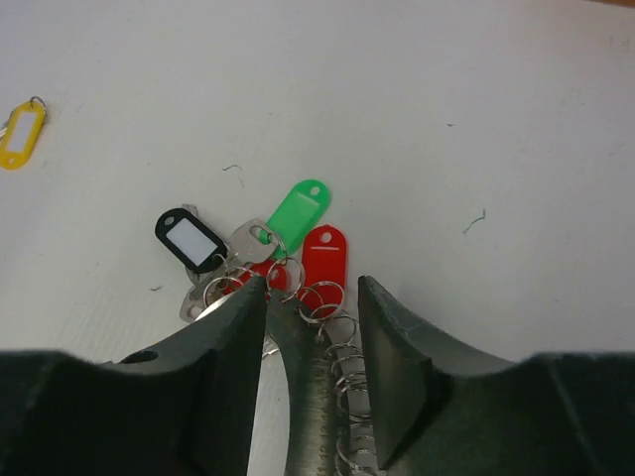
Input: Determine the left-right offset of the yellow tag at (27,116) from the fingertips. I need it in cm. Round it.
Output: 19 cm to the left
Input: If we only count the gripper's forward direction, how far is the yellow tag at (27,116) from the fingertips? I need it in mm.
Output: 144 mm
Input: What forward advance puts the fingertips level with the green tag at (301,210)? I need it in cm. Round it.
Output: 6 cm
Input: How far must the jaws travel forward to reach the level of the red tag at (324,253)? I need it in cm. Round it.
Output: 4 cm
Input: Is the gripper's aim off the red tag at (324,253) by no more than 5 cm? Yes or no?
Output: Yes
